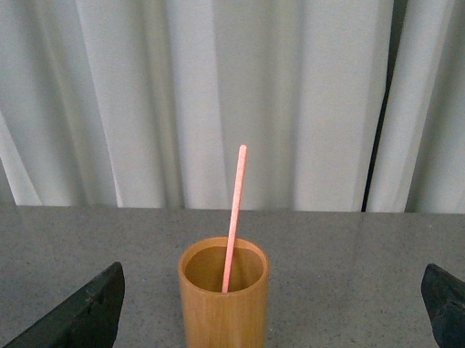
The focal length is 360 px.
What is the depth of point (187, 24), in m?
0.491
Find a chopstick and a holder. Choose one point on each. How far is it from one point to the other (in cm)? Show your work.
Chopstick: pixel (234, 216), depth ≈ 35.0 cm
Holder: pixel (224, 319), depth ≈ 30.5 cm
Difference across the image ≈ 8.4 cm
Depth difference = 35.0 - 30.5 = 4.5 cm
Straight-line distance = √(difference across the image² + depth difference²) = √(8.4² + 4.5²) = 9.5 cm
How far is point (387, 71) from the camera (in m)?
0.545
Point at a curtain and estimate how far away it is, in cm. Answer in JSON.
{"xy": [219, 78], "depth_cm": 52.2}
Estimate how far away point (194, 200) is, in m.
0.662
